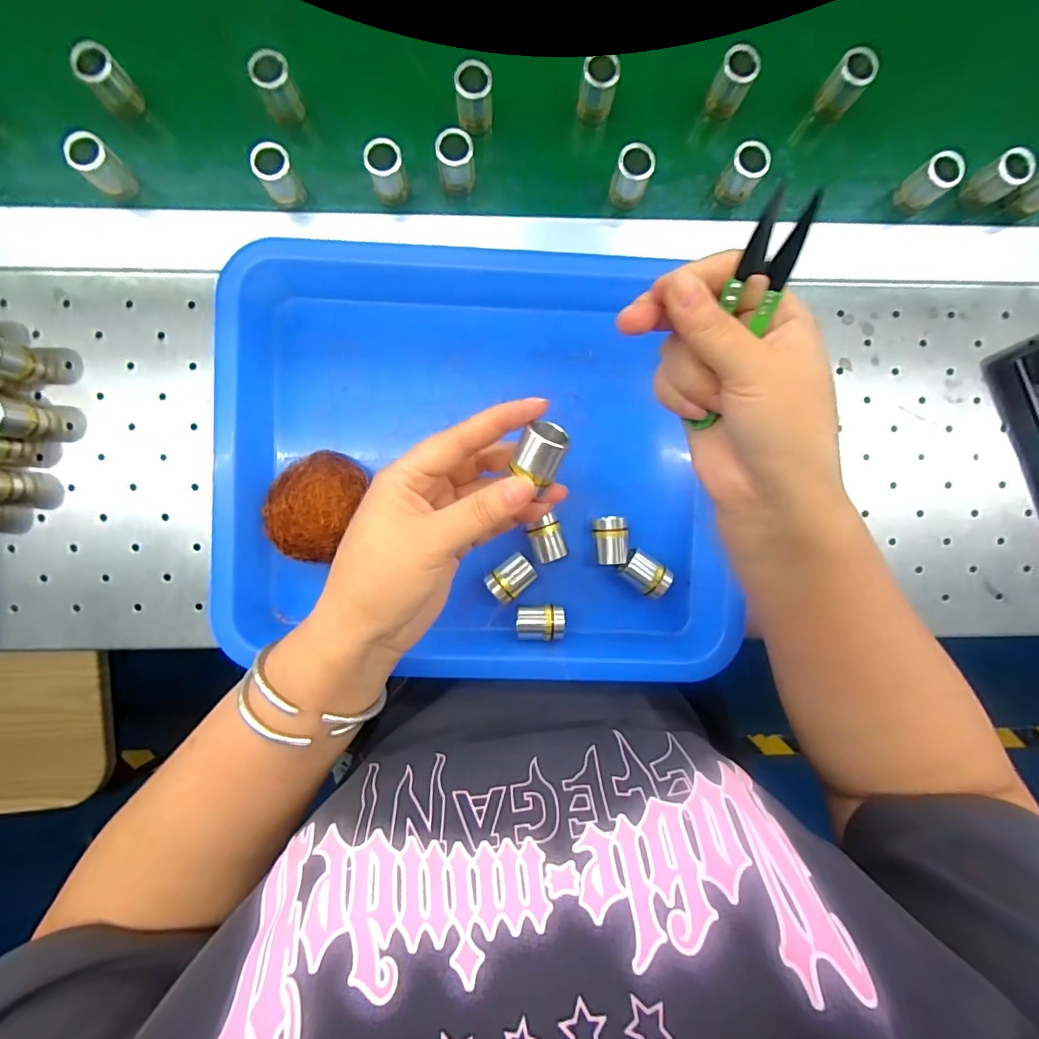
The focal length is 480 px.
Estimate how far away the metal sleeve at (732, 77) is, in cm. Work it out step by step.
Endpoints: (750, 45), (715, 119)
True size ≈ 5.5 cm
Apparent size = √((750 − 715)² + (119 − 45)²) = 82 px
Depth = focal length × true size / apparent size = 480 × 5.5 / 82 = 32.2 cm
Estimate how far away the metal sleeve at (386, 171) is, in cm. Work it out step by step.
Endpoints: (377, 137), (395, 206)
True size ≈ 4.5 cm
Apparent size = √((395 − 377)² + (206 − 137)²) = 71 px
Depth = focal length × true size / apparent size = 480 × 4.5 / 71 = 30.4 cm
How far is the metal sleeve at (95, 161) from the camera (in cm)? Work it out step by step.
Endpoints: (65, 137), (136, 196)
True size ≈ 5.7 cm
Apparent size = √((136 − 65)² + (196 − 137)²) = 92 px
Depth = focal length × true size / apparent size = 480 × 5.7 / 92 = 29.7 cm
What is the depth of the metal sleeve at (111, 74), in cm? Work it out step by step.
Endpoints: (73, 45), (141, 115)
True size ≈ 6.1 cm
Apparent size = √((141 − 73)² + (115 − 45)²) = 98 px
Depth = focal length × true size / apparent size = 480 × 6.1 / 98 = 29.9 cm
